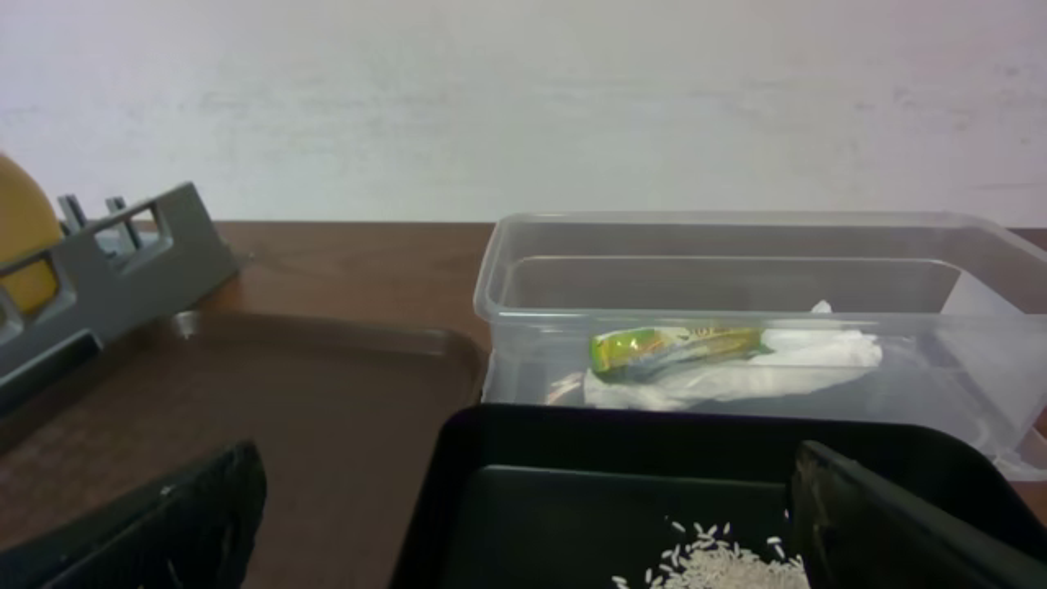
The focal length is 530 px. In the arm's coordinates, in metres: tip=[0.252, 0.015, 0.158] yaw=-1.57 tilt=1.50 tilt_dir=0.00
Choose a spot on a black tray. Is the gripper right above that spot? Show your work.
Black tray: pixel (561, 485)
Going straight down, the gripper lands: below the picture
Gap right in the picture ≈ 0.011 m
Gap up in the picture ≈ 0.143 m
Picture right, in the arm's axes = (cos(yaw), sin(yaw)) = (cos(-1.57), sin(-1.57)) = (0.001, -1.000)
Picture up, in the arm's axes = (-sin(yaw), cos(yaw)) = (1.000, 0.001)
Move = gap right × picture right + gap up × picture up = 0.011 × (0.001, -1.000) + 0.143 × (1.000, 0.001) = (0.143, -0.011) m
Target = tip + move = (0.252, 0.015) + (0.143, -0.011) = (0.395, 0.004) m
Distance to move = √(0.143² + (-0.011)²) = 0.143 m
Lined up (within 0.02 m)? 0.143 ≥ 0.02, so no
